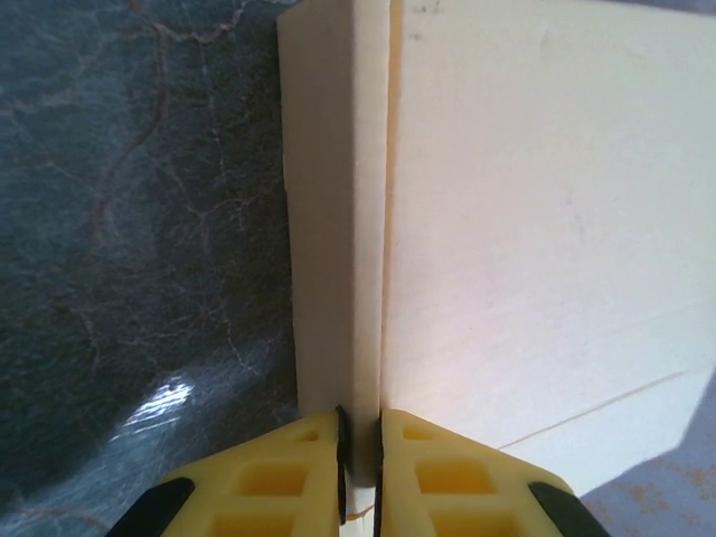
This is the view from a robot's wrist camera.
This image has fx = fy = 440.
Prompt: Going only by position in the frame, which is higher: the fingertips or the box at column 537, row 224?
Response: The box at column 537, row 224.

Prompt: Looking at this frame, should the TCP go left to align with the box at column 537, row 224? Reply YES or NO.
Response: NO.

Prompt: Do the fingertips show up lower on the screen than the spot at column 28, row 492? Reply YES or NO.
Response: NO.

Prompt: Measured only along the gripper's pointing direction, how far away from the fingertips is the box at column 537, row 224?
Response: Around 3.1 cm.

